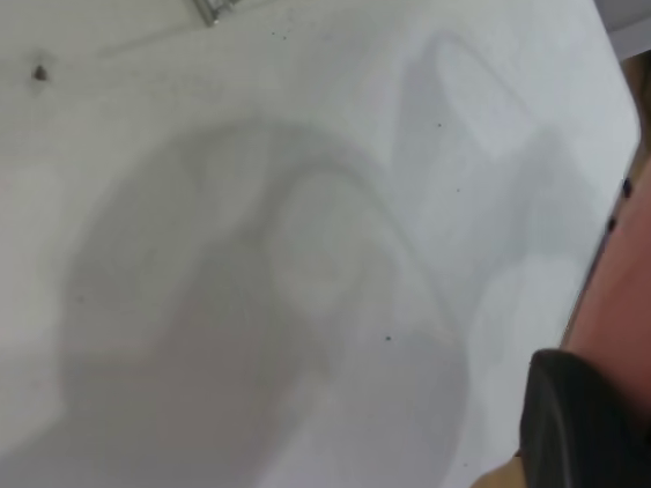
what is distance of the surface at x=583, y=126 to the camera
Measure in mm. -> 546 mm
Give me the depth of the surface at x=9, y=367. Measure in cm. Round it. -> 18 cm
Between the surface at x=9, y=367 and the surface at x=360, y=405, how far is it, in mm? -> 145 mm
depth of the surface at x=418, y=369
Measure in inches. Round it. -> 13 in
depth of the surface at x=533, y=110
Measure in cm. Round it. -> 48 cm
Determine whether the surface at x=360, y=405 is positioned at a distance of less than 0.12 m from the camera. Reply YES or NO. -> NO
